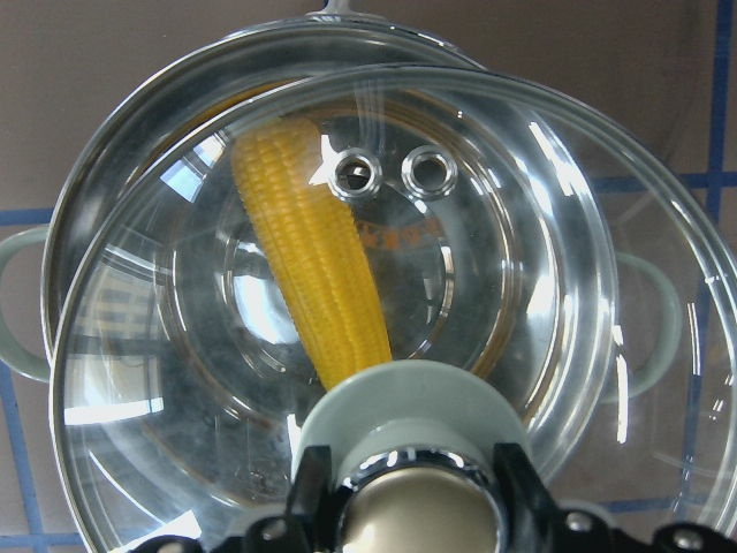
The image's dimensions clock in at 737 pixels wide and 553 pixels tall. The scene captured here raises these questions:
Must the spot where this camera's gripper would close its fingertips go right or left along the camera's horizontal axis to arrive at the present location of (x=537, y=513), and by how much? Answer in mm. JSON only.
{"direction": "right", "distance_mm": 25}

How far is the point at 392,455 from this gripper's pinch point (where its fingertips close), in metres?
0.03

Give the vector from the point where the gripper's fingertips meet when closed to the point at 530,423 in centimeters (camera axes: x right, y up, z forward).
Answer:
(6.2, -1.1, 9.0)

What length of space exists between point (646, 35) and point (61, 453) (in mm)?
376

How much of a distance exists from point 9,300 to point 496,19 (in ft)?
1.19

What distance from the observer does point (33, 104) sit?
327mm

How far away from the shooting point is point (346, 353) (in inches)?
10.25

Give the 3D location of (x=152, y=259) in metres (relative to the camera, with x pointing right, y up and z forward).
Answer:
(-0.087, 0.005, 0.207)

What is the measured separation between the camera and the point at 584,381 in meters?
0.24

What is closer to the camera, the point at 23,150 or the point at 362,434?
the point at 362,434

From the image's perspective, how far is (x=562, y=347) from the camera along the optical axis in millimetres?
260

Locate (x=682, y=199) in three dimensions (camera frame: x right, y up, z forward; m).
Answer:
(0.103, 0.024, 0.178)

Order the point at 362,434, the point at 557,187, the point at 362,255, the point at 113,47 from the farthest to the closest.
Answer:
1. the point at 113,47
2. the point at 362,255
3. the point at 557,187
4. the point at 362,434

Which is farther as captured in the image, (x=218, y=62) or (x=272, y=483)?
(x=272, y=483)

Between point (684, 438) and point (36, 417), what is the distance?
1.514 feet

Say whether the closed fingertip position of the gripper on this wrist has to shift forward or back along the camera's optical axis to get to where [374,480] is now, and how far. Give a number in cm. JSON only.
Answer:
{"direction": "back", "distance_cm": 3.1}

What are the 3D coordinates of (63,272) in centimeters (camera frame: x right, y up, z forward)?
(-12.7, 0.0, 21.6)

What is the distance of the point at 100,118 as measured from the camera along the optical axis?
330 millimetres

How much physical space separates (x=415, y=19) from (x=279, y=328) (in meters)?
0.20

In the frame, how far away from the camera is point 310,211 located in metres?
0.24

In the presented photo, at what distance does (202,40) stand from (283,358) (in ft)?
0.65

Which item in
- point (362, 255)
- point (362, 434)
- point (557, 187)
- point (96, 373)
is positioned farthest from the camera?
point (362, 255)

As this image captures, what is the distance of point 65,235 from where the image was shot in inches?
8.34

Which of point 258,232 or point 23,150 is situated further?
point 23,150

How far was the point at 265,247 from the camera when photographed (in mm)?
248

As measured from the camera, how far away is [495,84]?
178 mm

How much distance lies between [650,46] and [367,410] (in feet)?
1.01
